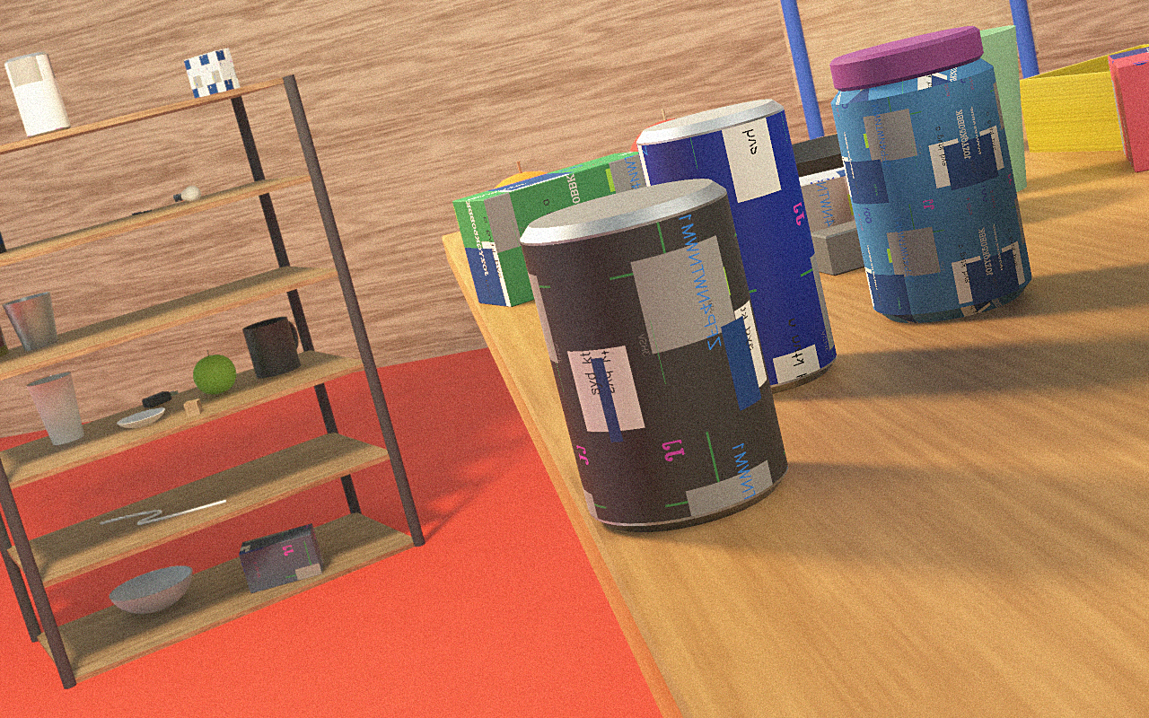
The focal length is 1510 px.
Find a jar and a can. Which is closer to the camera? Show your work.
Jar: pixel (930, 177), depth: about 68.9 cm
Can: pixel (656, 355), depth: about 49.9 cm
Comparison: 49.9 < 68.9
Closer: can
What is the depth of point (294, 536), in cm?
254.3
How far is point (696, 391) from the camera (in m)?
0.50
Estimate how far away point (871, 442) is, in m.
0.56
